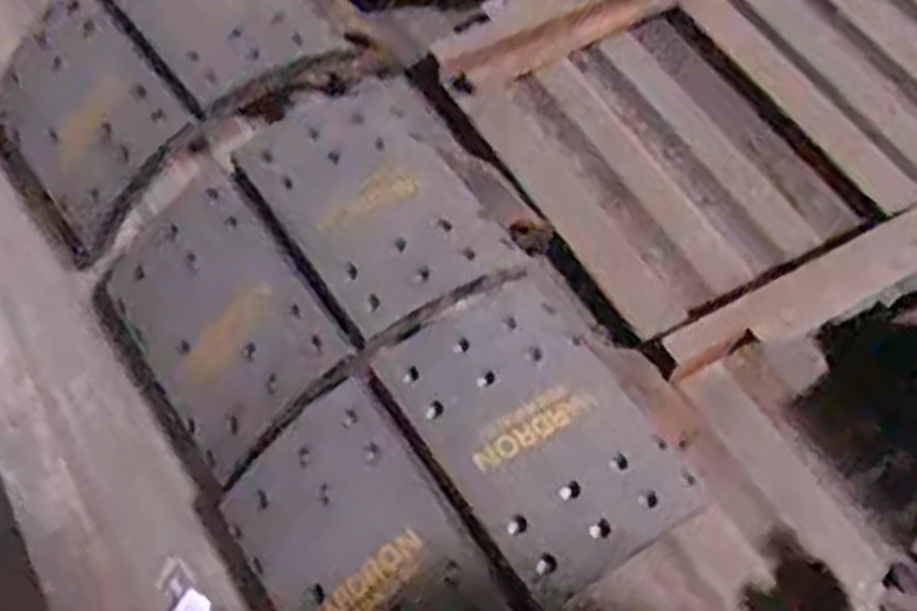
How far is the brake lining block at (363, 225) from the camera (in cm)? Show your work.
Opposite edges: (311, 99), (437, 300)
True span: about 18.0 cm
Span in the image = sqrt((437 - 311)^2 + (300 - 99)^2) = 237 px
Focal length: about 1040 px
Depth = focal length * true span / span in the image = 1040 * 18.0 / 237 = 79.0 cm
